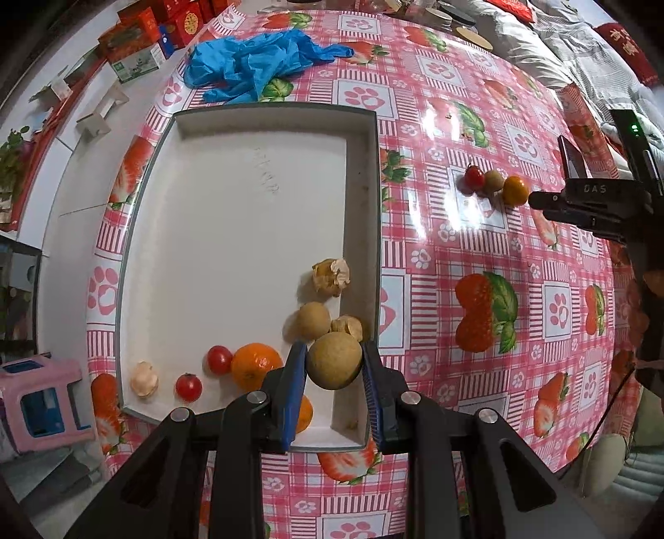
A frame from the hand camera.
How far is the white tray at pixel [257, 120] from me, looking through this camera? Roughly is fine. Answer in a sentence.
That's 21cm.
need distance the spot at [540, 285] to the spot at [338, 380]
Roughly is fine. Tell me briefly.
Just about 28cm.
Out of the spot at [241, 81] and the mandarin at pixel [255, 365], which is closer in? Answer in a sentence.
It looks like the mandarin at pixel [255, 365] is nearer.
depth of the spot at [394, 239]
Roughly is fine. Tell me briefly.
22cm.
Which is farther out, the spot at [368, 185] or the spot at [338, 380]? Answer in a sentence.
I'd go with the spot at [368, 185].
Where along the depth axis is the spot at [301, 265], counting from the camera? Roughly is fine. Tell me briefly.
21cm, roughly.
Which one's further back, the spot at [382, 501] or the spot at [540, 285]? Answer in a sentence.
That would be the spot at [540, 285].
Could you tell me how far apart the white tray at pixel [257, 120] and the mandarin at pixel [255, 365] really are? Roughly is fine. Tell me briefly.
Looks like 23cm.
